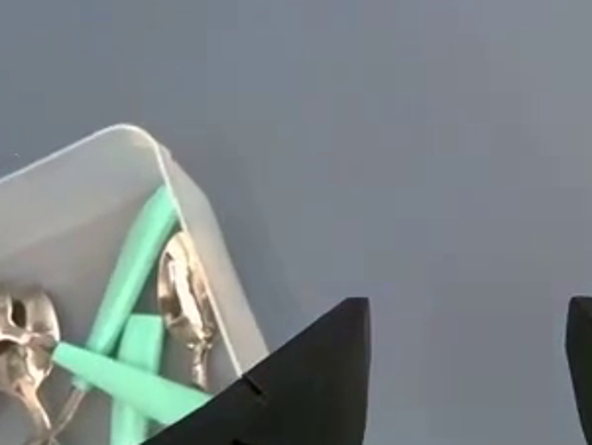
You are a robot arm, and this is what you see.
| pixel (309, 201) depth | 0.343 m |
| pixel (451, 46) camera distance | 0.341 m |
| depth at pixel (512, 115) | 0.324 m |
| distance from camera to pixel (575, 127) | 0.314 m |
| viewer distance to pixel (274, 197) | 0.349 m |
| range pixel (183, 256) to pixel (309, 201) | 0.068 m |
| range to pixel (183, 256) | 0.331 m |
